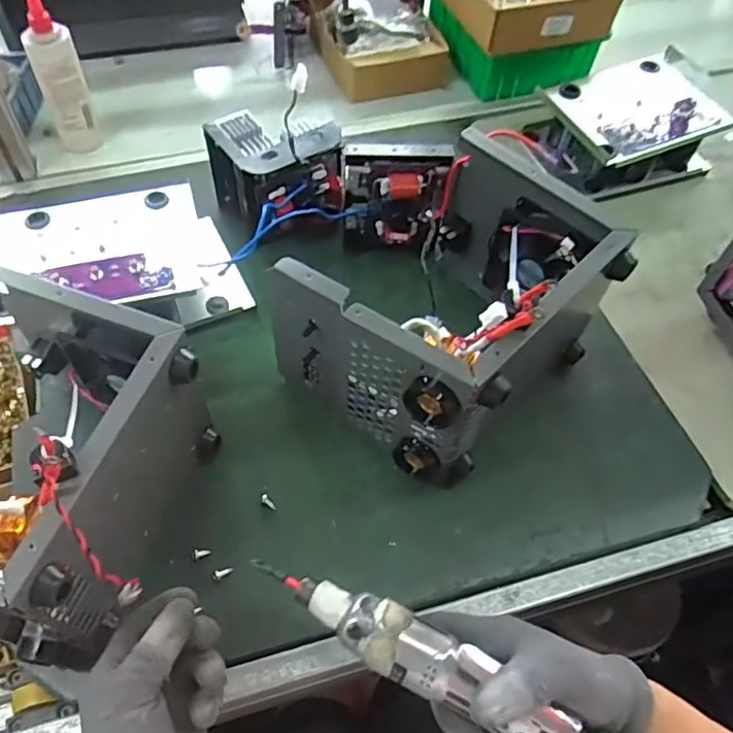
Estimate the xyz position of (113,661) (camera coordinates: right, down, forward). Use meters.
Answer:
(-0.157, 0.184, 0.338)

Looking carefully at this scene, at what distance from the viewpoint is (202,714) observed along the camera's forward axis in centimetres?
32.5

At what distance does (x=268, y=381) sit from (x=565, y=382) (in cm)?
28.6

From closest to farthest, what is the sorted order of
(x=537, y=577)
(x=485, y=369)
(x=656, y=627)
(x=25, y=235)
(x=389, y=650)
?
1. (x=389, y=650)
2. (x=485, y=369)
3. (x=537, y=577)
4. (x=25, y=235)
5. (x=656, y=627)

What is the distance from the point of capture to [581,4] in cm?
78.3

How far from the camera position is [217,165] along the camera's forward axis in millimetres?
652

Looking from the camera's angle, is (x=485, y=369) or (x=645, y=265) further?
(x=645, y=265)

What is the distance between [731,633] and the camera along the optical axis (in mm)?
961

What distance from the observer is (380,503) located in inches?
19.36

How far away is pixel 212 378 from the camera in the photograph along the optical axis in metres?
0.57

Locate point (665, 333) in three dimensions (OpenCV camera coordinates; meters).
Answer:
(0.314, -0.031, 0.656)

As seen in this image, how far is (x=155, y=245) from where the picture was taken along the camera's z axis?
0.57 metres

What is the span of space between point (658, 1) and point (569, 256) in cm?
91.1

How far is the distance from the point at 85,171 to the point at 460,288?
49.1cm

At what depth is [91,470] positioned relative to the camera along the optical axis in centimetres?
33.7

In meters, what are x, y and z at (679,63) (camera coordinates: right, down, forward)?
(0.379, -0.364, 0.795)

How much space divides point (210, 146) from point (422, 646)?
53.0cm

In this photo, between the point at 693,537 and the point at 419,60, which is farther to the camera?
the point at 419,60

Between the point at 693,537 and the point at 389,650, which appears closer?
the point at 389,650

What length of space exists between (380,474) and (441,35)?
669mm

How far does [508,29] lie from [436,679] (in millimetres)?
744

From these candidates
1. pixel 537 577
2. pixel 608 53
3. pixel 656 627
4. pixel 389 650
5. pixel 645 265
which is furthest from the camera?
pixel 608 53

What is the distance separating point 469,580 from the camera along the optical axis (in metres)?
0.46
